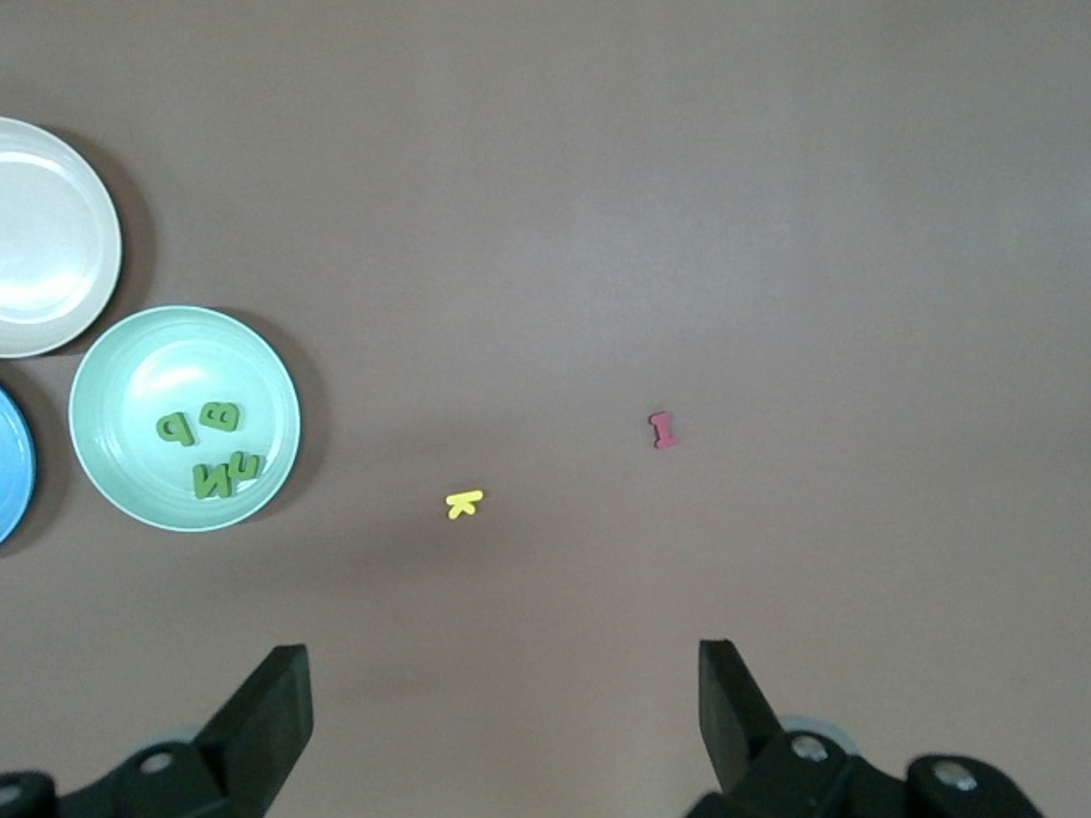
the mint green plate width estimate: 19.5 cm.
